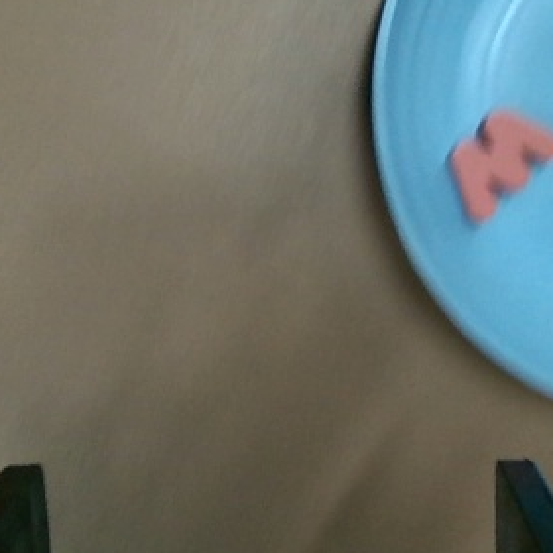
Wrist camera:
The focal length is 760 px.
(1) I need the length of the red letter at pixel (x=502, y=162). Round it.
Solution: approx. 3 cm
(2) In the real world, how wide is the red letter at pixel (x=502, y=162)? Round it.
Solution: approx. 2 cm
